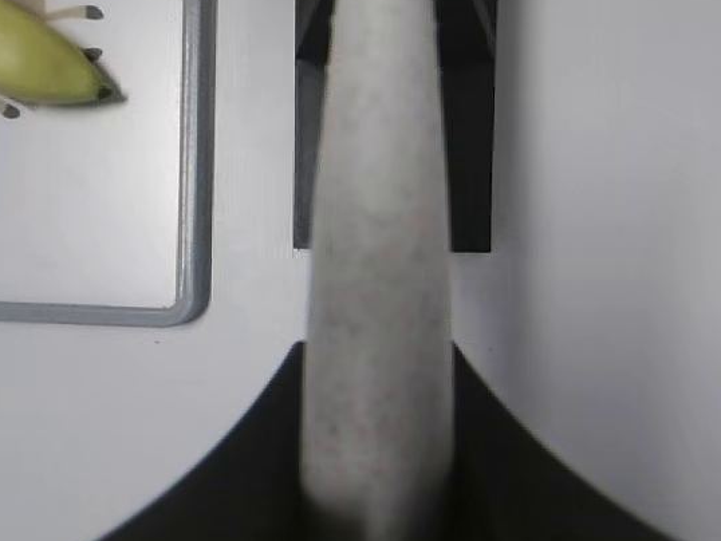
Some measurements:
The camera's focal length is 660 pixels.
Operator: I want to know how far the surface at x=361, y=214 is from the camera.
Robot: 7.7 centimetres
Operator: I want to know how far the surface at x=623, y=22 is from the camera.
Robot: 24.9 centimetres
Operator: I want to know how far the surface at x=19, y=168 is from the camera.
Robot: 25.9 centimetres
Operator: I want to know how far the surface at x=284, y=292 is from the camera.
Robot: 26.4 centimetres
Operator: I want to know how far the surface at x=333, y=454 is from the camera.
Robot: 7.7 centimetres
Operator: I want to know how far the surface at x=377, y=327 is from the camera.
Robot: 7.6 centimetres
